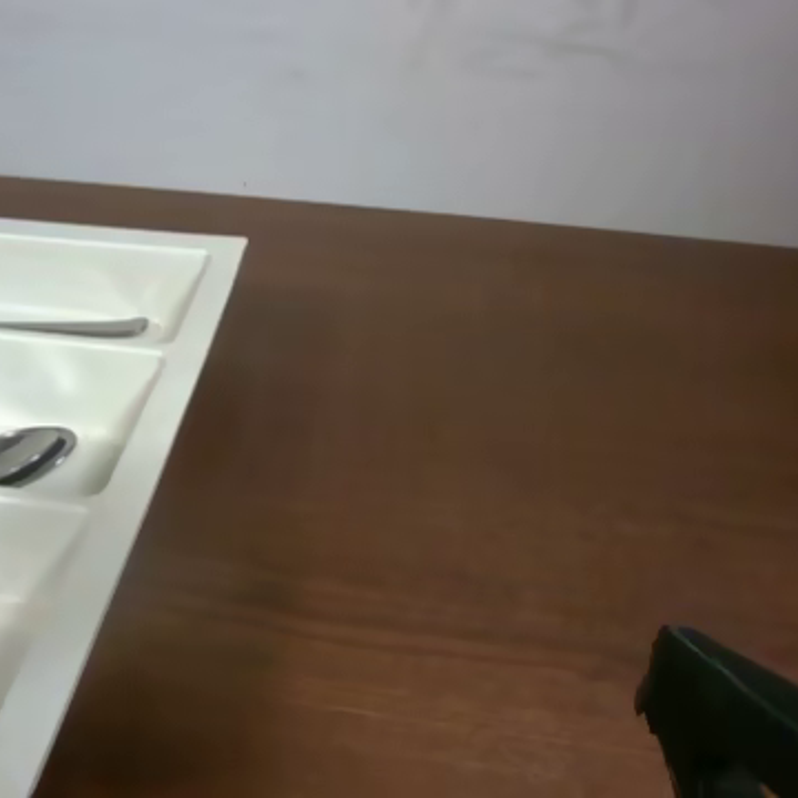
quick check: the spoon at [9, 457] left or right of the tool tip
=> left
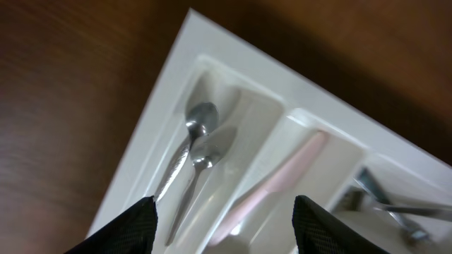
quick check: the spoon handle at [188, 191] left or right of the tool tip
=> left
